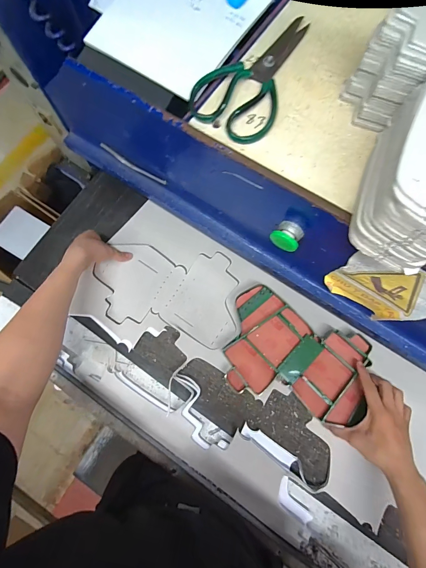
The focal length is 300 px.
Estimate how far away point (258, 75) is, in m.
0.368
